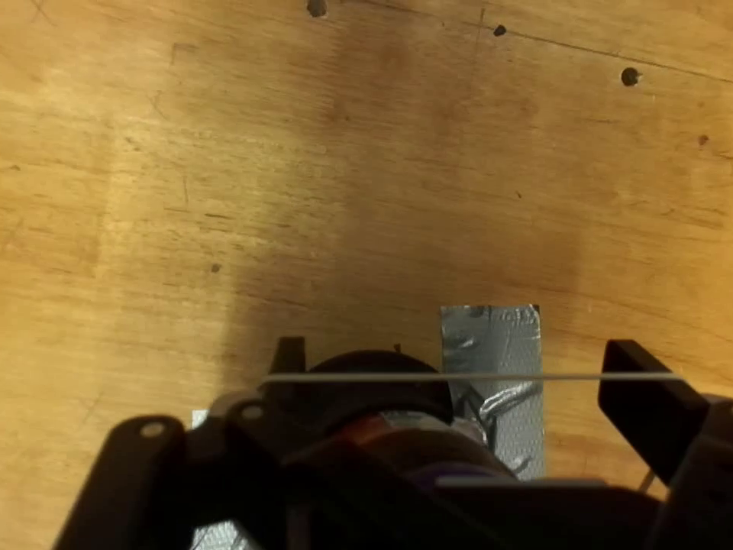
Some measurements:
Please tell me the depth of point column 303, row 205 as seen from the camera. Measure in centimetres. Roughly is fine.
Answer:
Estimated at 26 cm.
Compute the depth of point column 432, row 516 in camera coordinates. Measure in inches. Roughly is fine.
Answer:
Somewhere near 3 in.
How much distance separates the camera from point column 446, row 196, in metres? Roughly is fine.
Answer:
Roughly 0.27 m from the viewpoint.
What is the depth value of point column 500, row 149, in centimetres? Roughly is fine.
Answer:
Roughly 27 cm from the viewpoint.
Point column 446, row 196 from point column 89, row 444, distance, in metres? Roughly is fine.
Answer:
About 0.20 m apart.
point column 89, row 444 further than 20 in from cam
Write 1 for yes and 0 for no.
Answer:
0
